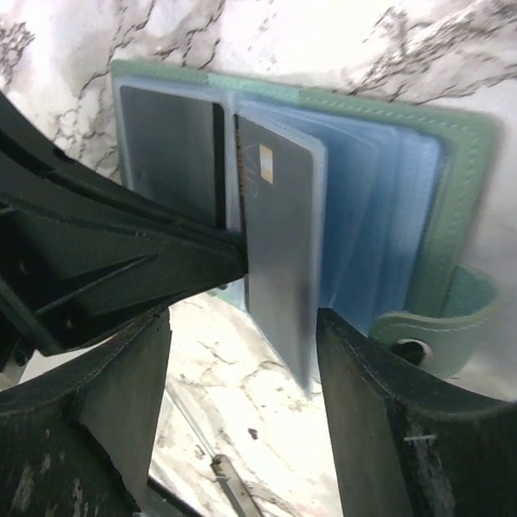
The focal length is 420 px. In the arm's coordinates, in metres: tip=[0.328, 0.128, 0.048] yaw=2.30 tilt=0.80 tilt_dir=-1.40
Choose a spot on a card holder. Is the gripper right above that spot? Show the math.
Card holder: at (400, 169)
Going straight down, the gripper lands at: (274, 295)
Offset right in the picture ≈ 0.037 m
Offset up in the picture ≈ 0.052 m
Picture right, in the arm's axes = (cos(yaw), sin(yaw)) = (cos(2.30), sin(2.30)) = (-0.666, 0.746)
Picture up, in the arm's axes = (-sin(yaw), cos(yaw)) = (-0.746, -0.666)
Move = offset right × picture right + offset up × picture up = 0.037 × (-0.666, 0.746) + 0.052 × (-0.746, -0.666) = (-0.063, -0.007) m
New position = tip + move = (0.328, 0.128) + (-0.063, -0.007) = (0.265, 0.121) m
Length of the move = √((-0.063)² + (-0.007)²) = 0.063 m
Lined up (within 0.02 m)? 0.063 ≥ 0.02, so no
